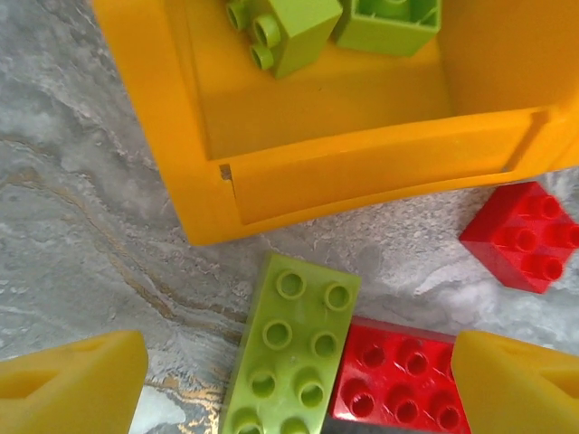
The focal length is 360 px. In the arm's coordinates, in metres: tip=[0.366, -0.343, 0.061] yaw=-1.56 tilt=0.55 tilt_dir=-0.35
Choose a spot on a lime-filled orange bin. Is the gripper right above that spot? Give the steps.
Lime-filled orange bin: at (362, 173)
Where the gripper would land: (285, 331)
Gap right in the image ≈ 0.017 m
Gap up in the image ≈ 0.047 m
Image right, in the arm's axes = (cos(yaw), sin(yaw)) = (cos(-1.56), sin(-1.56)) = (0.011, -1.000)
Image up, in the arm's axes = (-sin(yaw), cos(yaw)) = (1.000, 0.011)
Move = gap right × image right + gap up × image up = 0.017 × (0.011, -1.000) + 0.047 × (1.000, 0.011) = (0.047, -0.016) m
Goal = tip + move = (0.366, -0.343) + (0.047, -0.016) = (0.413, -0.359) m
Distance to move = √(0.047² + (-0.016)²) = 0.050 m
Lined up (within 0.02 m)? 0.050 ≥ 0.02, so no
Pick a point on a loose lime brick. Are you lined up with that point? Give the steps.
Loose lime brick: at (289, 353)
Where the gripper would land: (285, 331)
Gap right in the image ≈ 0.001 m
Gap up in the image ≈ -0.008 m
Image right, in the arm's axes = (cos(yaw), sin(yaw)) = (cos(-1.56), sin(-1.56)) = (0.011, -1.000)
Image up, in the arm's axes = (-sin(yaw), cos(yaw)) = (1.000, 0.011)
Move = gap right × image right + gap up × image up = 0.001 × (0.011, -1.000) + (-0.008) × (1.000, 0.011) = (-0.008, -0.001) m
Goal = tip + move = (0.366, -0.343) + (-0.008, -0.001) = (0.358, -0.344) m
Distance to move = √((-0.008)² + (-0.001)²) = 0.008 m
Lined up (within 0.02 m)? 0.008 < 0.02, so yes
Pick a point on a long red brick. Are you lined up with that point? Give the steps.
Long red brick: at (393, 381)
Where the gripper would land: (285, 331)
Gap right in the image ≈ 0.037 m
Gap up in the image ≈ -0.019 m
Image right, in the arm's axes = (cos(yaw), sin(yaw)) = (cos(-1.56), sin(-1.56)) = (0.011, -1.000)
Image up, in the arm's axes = (-sin(yaw), cos(yaw)) = (1.000, 0.011)
Move = gap right × image right + gap up × image up = 0.037 × (0.011, -1.000) + (-0.019) × (1.000, 0.011) = (-0.019, -0.037) m
Goal = tip + move = (0.366, -0.343) + (-0.019, -0.037) = (0.347, -0.380) m
Distance to move = √((-0.019)² + (-0.037)²) = 0.042 m
Lined up (within 0.02 m)? 0.042 ≥ 0.02, so no
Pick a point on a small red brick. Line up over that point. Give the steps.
Small red brick: at (525, 235)
Where the gripper would land: (285, 331)
Gap right in the image ≈ 0.090 m
Gap up in the image ≈ 0.030 m
Image right, in the arm's axes = (cos(yaw), sin(yaw)) = (cos(-1.56), sin(-1.56)) = (0.011, -1.000)
Image up, in the arm's axes = (-sin(yaw), cos(yaw)) = (1.000, 0.011)
Move = gap right × image right + gap up × image up = 0.090 × (0.011, -1.000) + 0.030 × (1.000, 0.011) = (0.031, -0.090) m
Goal = tip + move = (0.366, -0.343) + (0.031, -0.090) = (0.397, -0.433) m
Distance to move = √(0.031² + (-0.090)²) = 0.095 m
Lined up already (within 0.02 m)? 0.095 ≥ 0.02, so no
